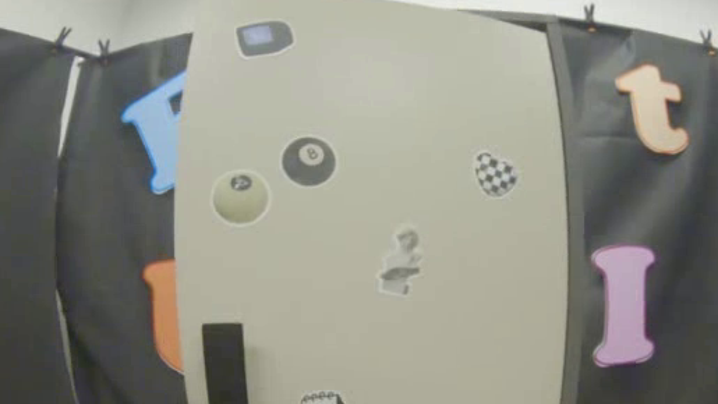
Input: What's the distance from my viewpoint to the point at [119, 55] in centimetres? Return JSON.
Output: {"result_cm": 118.7}
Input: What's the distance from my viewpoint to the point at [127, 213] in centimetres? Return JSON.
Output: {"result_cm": 104.5}
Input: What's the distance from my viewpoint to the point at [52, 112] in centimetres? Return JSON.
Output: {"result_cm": 106.3}
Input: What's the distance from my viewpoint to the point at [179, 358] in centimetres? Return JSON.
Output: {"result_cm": 93.6}
